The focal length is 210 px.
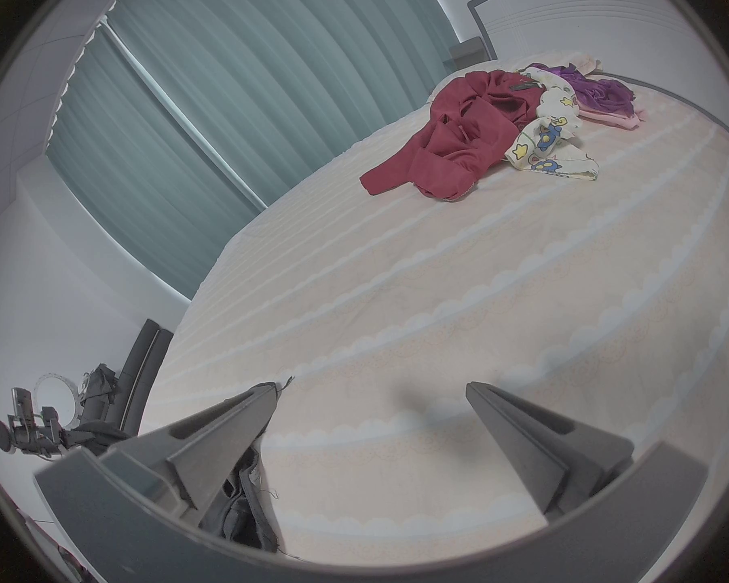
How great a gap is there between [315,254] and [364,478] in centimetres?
34.2

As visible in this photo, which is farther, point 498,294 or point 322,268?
point 322,268

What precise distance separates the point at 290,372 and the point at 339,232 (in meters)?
0.258

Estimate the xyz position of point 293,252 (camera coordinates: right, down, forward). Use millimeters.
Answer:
(-159, -86, 449)

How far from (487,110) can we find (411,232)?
232mm

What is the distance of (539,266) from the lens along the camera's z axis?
147 mm

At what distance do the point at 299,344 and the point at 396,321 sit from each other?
0.432ft

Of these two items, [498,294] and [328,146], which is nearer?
[498,294]

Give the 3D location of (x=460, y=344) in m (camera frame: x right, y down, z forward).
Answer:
(0.075, 0.042, 0.153)

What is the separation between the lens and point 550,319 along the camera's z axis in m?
0.122

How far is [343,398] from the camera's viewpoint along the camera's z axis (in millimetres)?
179

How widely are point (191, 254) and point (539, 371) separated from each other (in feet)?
7.775

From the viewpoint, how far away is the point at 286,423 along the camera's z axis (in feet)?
0.631

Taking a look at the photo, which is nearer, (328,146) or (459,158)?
(459,158)

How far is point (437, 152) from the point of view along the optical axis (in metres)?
0.274

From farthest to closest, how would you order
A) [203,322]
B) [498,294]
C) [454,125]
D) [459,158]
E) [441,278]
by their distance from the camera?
[203,322]
[454,125]
[459,158]
[441,278]
[498,294]

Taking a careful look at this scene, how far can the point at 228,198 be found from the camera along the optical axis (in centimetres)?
134.8

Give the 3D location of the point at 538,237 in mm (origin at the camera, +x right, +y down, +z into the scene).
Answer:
(166, -50, 160)

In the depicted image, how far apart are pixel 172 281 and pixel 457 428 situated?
2.742 meters

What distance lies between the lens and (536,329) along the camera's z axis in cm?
12.5

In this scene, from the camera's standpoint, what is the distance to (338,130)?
1136 millimetres

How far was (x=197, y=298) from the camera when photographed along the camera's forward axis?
85.8 centimetres

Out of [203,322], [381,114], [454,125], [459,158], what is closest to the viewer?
[459,158]
